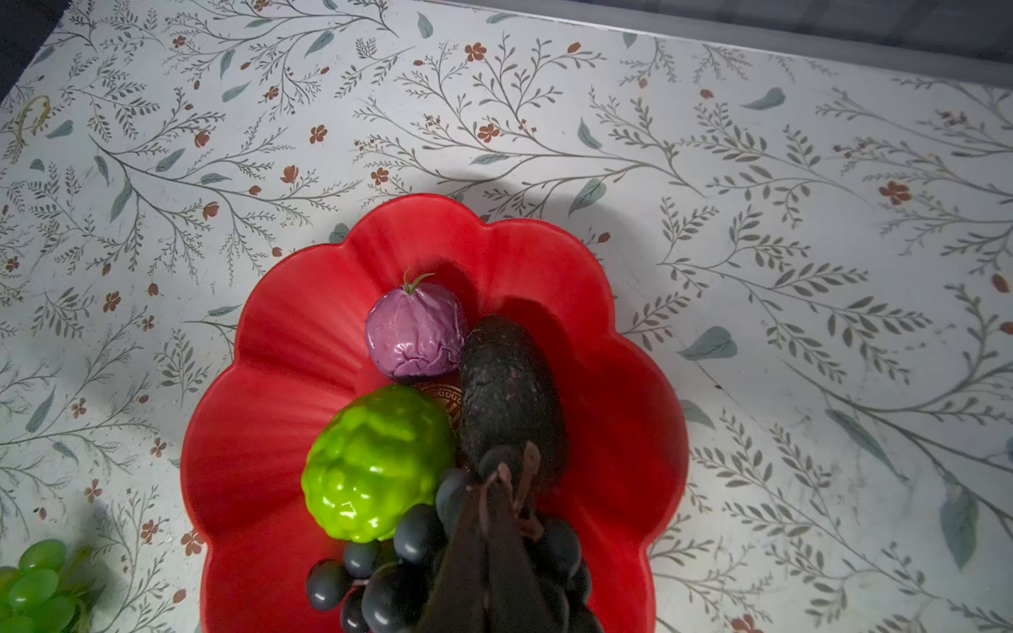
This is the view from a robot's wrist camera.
The small purple fruit at 417,324: how wide? Report lengths in millimetres. 54
Depth estimate for the red flower-shaped fruit bowl at 518,269, please. Report lengths in millimetres. 206
